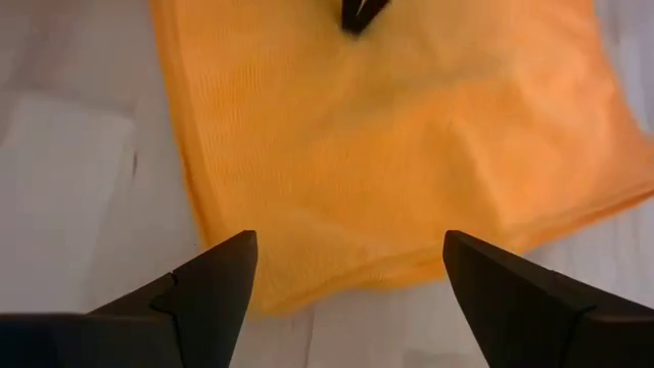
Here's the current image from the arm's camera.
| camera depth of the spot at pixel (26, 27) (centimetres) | 13.6 |
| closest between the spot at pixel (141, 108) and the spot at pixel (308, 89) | spot at pixel (141, 108) |
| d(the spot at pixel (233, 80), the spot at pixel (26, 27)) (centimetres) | 8.4 |
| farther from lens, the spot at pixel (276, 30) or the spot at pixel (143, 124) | spot at pixel (276, 30) |
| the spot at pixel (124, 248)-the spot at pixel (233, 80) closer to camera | spot at pixel (124, 248) |
